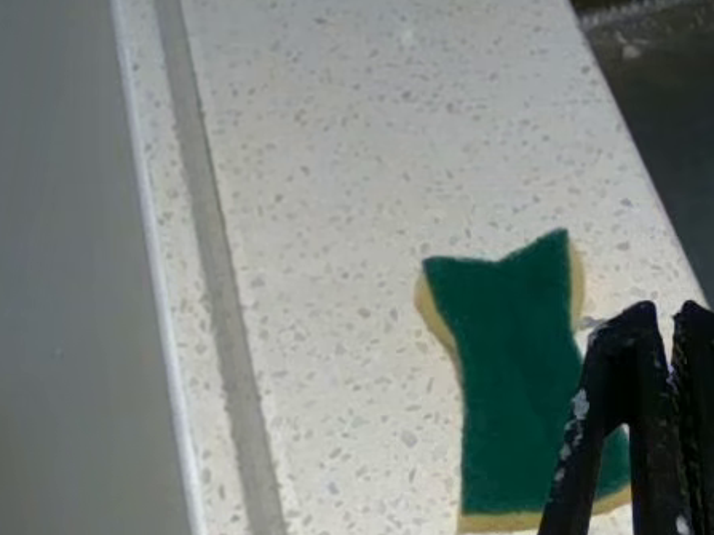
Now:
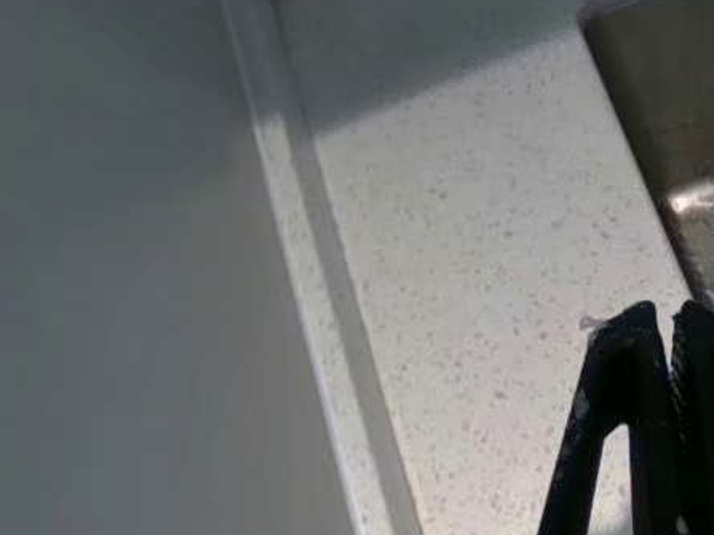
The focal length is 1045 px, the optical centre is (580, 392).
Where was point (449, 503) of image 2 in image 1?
[249, 111]
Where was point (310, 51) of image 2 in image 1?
out of view
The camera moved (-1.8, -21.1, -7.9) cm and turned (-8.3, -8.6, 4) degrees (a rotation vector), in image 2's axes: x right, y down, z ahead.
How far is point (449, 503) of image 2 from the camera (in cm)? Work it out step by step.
In image 1: (249, 111)
Lens distortion: small
Without the rotation = (249, 111) rotated by (8.3, 8.6, -4) degrees = (379, -26)
Shift in y = -26 - 503 = -529 px
Pixels from centre = -26 - 392 = -418 px
Depth = (focal length * move down - pixels from centre * move ahead) / shift = (1045 * (-21.1) - (-418) * (-7.9)) / (-529) = (-22049.5 - 3302.2) / (-529) = -25351.7 / (-529) = 47.9 cm
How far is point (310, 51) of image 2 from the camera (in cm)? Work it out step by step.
In image 1: out of view, so can't triangulate
Depth by eye: about 57.1 cm
